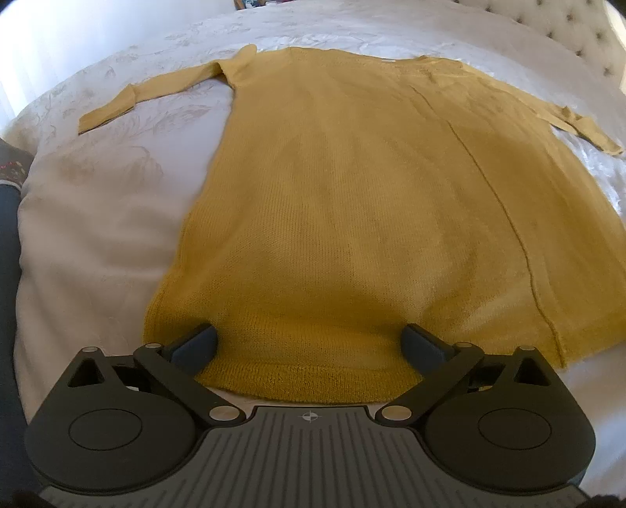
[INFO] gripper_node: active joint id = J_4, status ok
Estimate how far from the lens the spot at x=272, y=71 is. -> 12.3 inches.
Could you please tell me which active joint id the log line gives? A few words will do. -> Joint id J_4
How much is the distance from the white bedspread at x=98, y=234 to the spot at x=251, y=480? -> 7.3 inches.
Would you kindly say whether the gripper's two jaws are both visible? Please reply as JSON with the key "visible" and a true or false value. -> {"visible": true}
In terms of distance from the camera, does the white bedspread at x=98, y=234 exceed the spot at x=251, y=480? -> Yes.
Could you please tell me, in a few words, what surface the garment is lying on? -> A bed with a pale cover
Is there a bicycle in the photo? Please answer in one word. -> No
